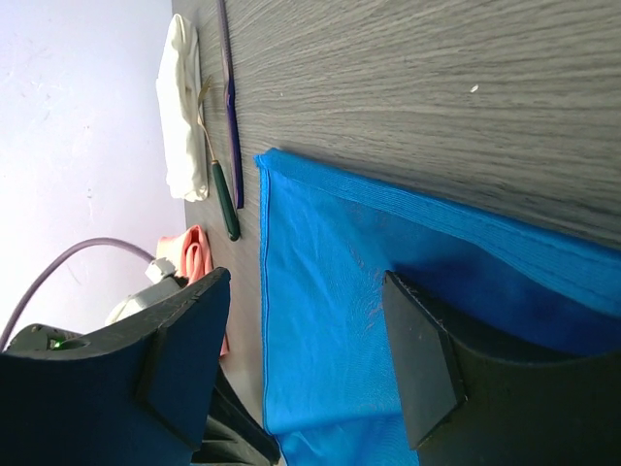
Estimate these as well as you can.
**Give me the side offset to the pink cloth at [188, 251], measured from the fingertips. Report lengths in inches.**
left 6.7 in

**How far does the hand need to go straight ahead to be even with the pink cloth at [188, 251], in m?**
around 0.235 m

